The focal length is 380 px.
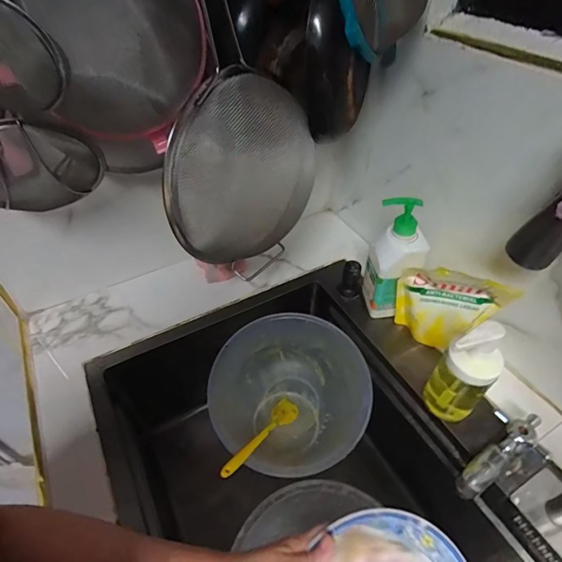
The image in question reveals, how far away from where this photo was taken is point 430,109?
1.671 ft

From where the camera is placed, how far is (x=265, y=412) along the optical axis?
662 mm

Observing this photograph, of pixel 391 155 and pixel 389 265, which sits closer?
pixel 389 265

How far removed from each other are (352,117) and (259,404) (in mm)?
477

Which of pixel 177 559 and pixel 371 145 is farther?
pixel 371 145

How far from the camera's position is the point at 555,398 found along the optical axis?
49.1 cm

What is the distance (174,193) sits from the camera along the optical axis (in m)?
0.433

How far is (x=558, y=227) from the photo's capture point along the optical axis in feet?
1.201

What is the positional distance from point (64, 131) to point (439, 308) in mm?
496

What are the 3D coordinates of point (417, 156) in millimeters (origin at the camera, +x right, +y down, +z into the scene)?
(201, -184, 560)

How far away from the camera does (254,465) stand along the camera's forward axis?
0.520 meters

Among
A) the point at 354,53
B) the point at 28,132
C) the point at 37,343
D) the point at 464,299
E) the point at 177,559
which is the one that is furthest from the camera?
the point at 37,343

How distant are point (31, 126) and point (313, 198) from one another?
51.8cm

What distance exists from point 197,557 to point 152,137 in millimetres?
411

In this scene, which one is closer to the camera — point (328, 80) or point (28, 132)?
point (28, 132)

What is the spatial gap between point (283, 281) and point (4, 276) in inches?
16.98

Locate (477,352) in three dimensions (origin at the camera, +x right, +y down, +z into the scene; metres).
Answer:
(0.214, 0.078, 0.415)

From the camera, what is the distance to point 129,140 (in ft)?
1.381

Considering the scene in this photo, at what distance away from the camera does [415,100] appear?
52.3 centimetres

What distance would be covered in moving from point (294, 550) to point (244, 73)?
486 mm

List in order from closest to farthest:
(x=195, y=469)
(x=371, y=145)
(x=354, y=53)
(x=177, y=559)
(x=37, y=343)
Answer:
(x=177, y=559), (x=354, y=53), (x=37, y=343), (x=371, y=145), (x=195, y=469)

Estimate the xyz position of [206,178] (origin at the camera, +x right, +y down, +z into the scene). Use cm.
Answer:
(-8.5, -11.6, 42.9)

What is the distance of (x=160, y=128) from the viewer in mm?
405
